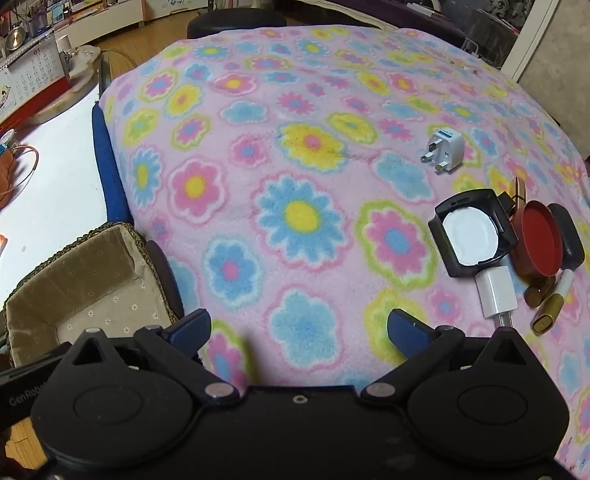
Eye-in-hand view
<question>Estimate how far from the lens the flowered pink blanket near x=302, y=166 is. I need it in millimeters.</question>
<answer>Estimated at 230 millimeters.</answer>
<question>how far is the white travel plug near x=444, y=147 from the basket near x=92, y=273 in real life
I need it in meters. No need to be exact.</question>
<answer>About 0.42 meters, straight-line.</answer>
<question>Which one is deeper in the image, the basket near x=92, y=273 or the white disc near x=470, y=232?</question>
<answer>The basket, I'd say.</answer>
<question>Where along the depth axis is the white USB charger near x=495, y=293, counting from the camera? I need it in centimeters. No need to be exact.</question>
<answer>I'd say 18 centimeters.</answer>
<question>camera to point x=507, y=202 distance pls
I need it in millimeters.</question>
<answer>It's roughly 229 millimeters from the lens.</answer>
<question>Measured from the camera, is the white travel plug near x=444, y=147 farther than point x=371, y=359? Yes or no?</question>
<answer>Yes</answer>
